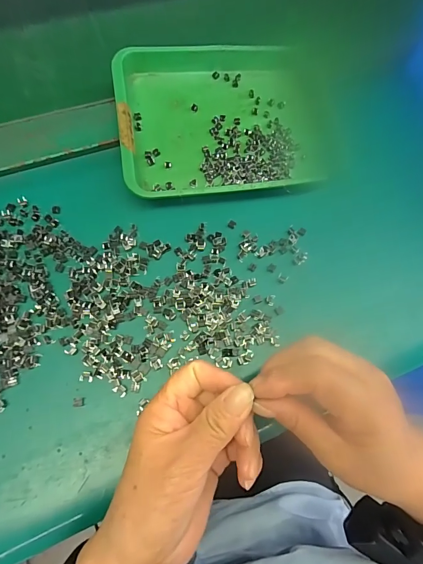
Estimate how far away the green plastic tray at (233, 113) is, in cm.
35.1
